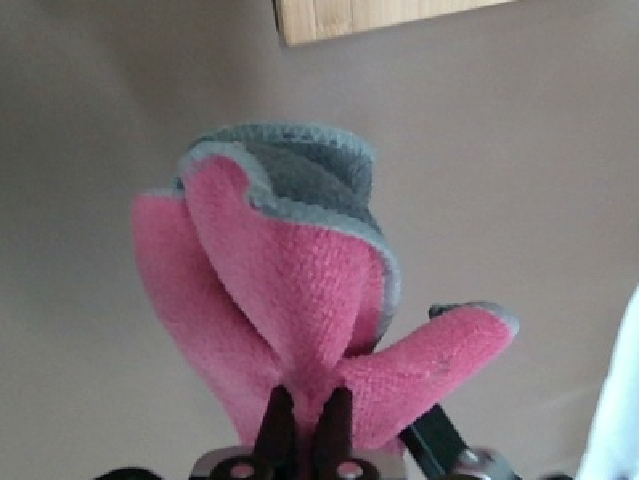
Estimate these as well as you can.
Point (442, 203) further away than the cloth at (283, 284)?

Yep

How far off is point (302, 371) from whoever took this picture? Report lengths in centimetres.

15.8cm

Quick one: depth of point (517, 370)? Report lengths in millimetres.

717mm

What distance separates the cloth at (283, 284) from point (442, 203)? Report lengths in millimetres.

373mm

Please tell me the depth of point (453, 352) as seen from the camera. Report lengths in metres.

0.161m

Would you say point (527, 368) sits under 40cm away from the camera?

Nope

